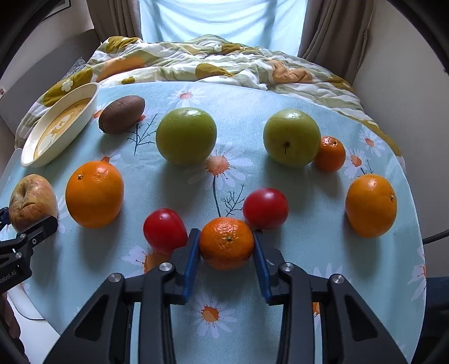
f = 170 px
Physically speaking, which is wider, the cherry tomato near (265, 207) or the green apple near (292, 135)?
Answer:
the green apple
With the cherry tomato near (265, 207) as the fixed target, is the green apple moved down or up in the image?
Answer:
down
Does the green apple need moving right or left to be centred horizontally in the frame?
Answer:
left
